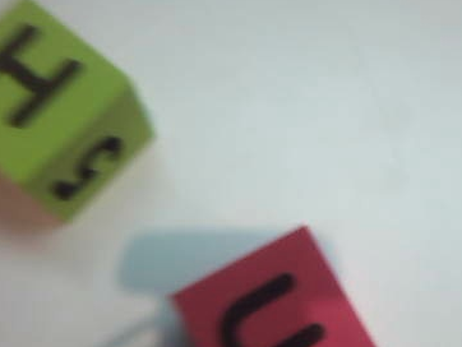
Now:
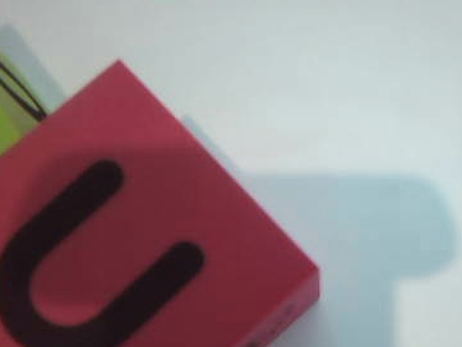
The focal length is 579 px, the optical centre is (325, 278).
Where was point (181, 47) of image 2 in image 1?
[155, 18]
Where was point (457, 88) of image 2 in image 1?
[318, 42]
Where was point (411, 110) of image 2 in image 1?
[292, 54]
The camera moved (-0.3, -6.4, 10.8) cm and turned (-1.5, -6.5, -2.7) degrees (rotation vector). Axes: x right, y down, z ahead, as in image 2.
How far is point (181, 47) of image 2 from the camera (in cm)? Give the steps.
Match in image 1: (155, 18)
Lens distortion: small
With the camera's turn undone = (155, 18) rotated by (1.5, 6.5, 2.7) degrees = (235, 0)
Shift in x = 235 − 181 = 54 px
Pixels from centre = 235 − 325 = -90 px
Depth = (focal length × move right − pixels from centre × move ahead) ÷ shift = (579 × (-0.3) − (-90) × 10.8) ÷ 54 = (-173.7 − (-972)) ÷ 54 = 798.3 ÷ 54 = 14.8 cm
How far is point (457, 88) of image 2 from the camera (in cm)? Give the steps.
Match in image 1: (318, 42)
Lens distortion: small
With the camera's turn undone = (318, 42) rotated by (1.5, 6.5, 2.7) degrees = (396, 24)
Shift in y = 24 − 88 = -64 px
Pixels from centre = 24 − 278 = -254 px
Depth = (focal length × move down − pixels from centre × move ahead) ÷ shift = (579 × (-6.4) − (-254) × 10.8) ÷ (-64) = (-3705.6 − (-2743.2)) ÷ (-64) = -962.4 ÷ (-64) = 15.0 cm
